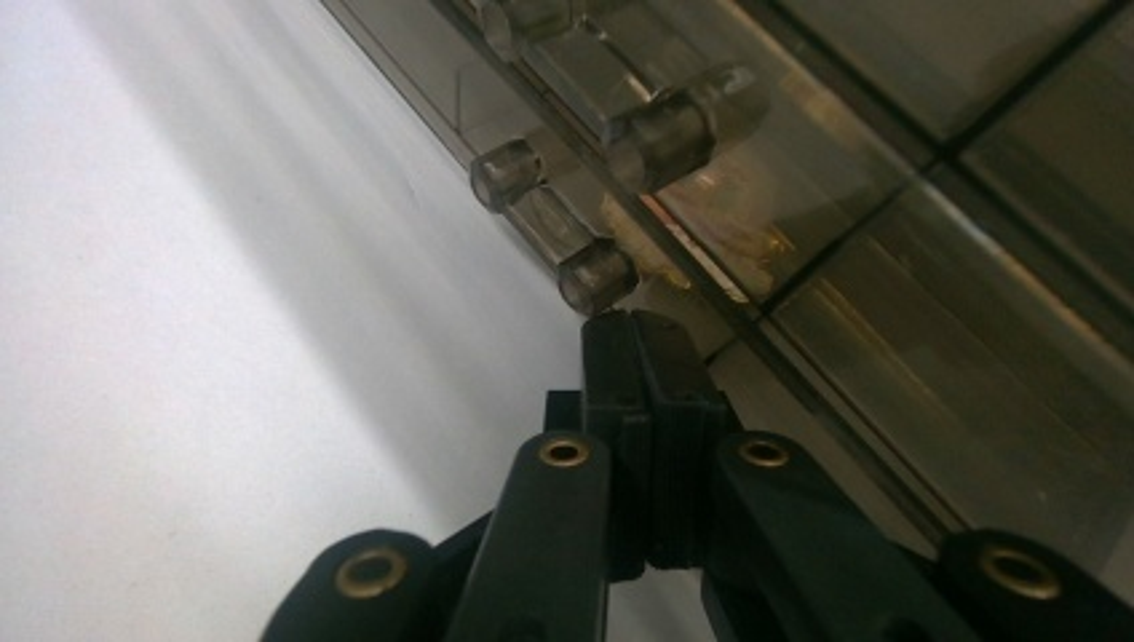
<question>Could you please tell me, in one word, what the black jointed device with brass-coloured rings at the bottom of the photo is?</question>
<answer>Gripper</answer>
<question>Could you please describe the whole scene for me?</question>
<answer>A black gripper reaches in from the bottom of the photo, towards a transparent, compartmented container with clear cylindrical parts along its edge. Some yellowish and pinkish contents are visible through the clear plastic. The container rests beside a plain white surface with soft shadows, which fills the left side of the view.</answer>
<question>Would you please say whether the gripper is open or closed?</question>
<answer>The gripper is closed.</answer>
<question>What's the minimum gripper opening that fits around the small round drawer knob at (x=597, y=276)?</question>
<answer>1.2 centimeters.</answer>
